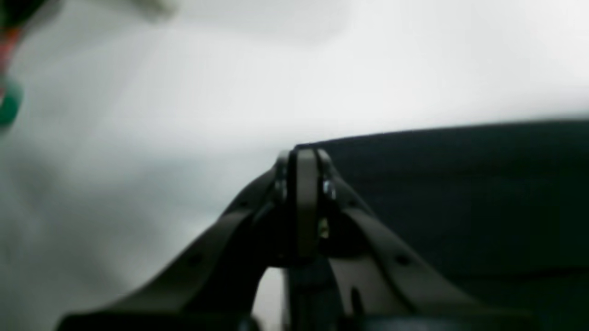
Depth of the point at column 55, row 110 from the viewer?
25.5 cm
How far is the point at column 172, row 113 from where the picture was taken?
24.2 cm
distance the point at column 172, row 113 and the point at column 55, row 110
13.1 cm
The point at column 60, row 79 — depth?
26.0 cm
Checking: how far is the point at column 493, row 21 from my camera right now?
23.3 cm
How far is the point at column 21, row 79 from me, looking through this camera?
26.7 cm
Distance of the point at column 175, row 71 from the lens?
24.9 cm
